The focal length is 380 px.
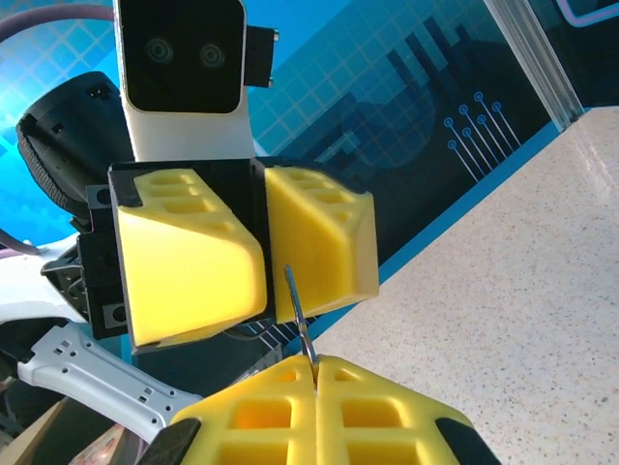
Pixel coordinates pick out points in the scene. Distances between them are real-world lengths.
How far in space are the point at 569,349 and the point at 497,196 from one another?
1.151 feet

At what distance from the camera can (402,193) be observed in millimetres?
745

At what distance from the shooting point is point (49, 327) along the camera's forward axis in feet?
1.338

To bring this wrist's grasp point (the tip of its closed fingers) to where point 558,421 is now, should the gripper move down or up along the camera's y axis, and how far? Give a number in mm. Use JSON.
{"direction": "down", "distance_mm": 127}

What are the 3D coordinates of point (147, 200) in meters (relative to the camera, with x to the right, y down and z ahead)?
(-0.041, -0.009, 0.095)

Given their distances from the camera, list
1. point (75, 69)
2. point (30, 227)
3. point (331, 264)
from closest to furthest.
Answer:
point (331, 264) → point (75, 69) → point (30, 227)

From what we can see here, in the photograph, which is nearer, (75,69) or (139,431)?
(139,431)

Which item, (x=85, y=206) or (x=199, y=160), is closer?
(x=199, y=160)

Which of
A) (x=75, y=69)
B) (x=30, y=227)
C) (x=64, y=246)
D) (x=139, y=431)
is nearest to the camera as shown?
(x=64, y=246)

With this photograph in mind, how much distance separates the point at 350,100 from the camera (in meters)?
0.688

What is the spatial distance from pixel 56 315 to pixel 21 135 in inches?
7.02

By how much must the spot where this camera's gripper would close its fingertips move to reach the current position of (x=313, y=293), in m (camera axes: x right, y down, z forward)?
(-0.001, -0.018, 0.020)

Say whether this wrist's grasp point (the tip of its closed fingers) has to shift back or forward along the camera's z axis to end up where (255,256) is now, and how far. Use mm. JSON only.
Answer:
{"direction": "back", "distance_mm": 17}

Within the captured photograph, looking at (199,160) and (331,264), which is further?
(199,160)

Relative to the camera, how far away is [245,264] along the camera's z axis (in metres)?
0.076

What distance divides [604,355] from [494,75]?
55.9cm

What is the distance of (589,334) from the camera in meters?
0.367

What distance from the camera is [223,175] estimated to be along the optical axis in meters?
0.149

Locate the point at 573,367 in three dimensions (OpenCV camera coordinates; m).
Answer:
(0.247, 0.124, 0.353)

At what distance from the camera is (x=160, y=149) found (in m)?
0.147

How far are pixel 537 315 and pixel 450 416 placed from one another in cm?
43.3

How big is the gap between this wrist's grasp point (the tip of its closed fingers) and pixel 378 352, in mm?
496

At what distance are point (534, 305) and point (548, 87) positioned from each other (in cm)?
48.9

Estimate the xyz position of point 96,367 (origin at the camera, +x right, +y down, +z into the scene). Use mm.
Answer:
(-238, 145, 416)

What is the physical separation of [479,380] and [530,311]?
0.102 metres

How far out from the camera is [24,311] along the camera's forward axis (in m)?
0.326

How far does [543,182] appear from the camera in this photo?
23.69 inches
